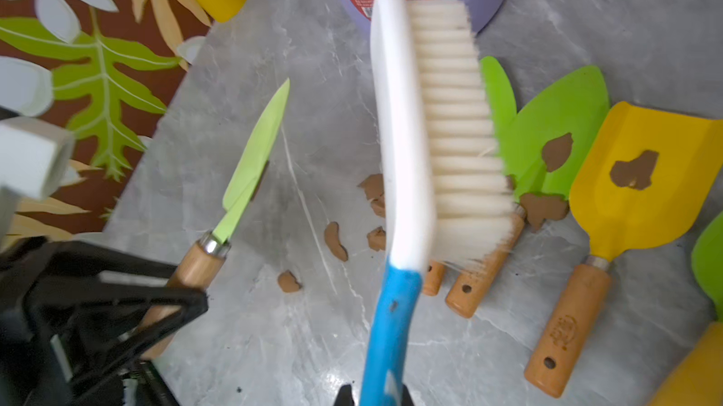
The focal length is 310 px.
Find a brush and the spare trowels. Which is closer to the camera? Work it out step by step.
Brush: pixel (434, 121), depth ≈ 9.4 cm
Spare trowels: pixel (642, 182), depth ≈ 20.8 cm
Compare the depths: 9.4 < 20.8
Answer: brush
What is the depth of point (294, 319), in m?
0.311
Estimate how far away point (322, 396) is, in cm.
27.8
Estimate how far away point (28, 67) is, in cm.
42.6
